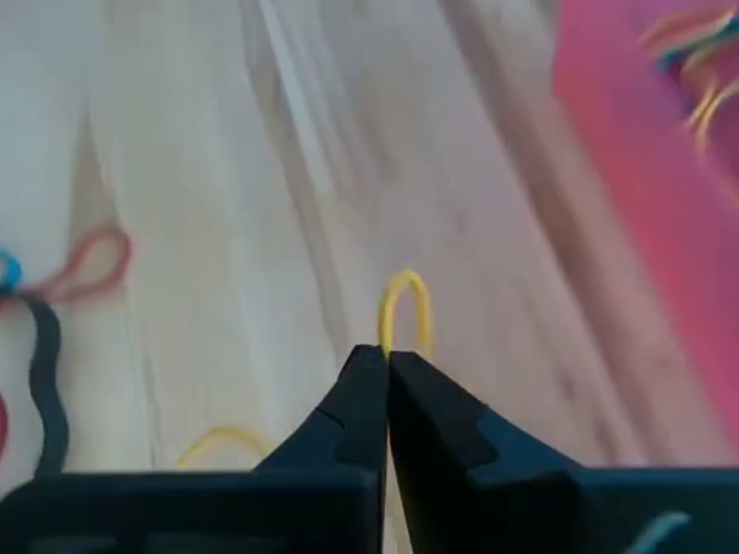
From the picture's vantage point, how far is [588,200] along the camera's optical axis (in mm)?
213

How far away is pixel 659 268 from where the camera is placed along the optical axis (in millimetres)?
200

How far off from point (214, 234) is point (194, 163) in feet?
0.131

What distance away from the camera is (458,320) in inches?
7.91

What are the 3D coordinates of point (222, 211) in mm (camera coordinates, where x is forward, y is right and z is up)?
(225, -67, 30)

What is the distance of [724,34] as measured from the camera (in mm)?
225

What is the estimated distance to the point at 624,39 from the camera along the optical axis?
23.6 cm

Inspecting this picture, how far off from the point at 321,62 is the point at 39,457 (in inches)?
8.59

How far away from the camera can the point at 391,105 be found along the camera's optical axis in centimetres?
23.7

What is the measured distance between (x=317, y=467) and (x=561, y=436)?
0.151 m

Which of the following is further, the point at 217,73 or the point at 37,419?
the point at 217,73

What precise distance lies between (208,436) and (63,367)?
0.073 m

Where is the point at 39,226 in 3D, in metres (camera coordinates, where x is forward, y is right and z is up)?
(0.231, -0.159, 0.024)

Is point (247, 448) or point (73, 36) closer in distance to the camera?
point (247, 448)

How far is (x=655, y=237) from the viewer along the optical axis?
0.204 meters

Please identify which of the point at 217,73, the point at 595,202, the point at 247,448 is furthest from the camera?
the point at 217,73

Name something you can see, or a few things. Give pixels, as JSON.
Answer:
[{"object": "yellow rubber band", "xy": [407, 313]}]

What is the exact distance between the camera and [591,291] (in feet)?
0.658
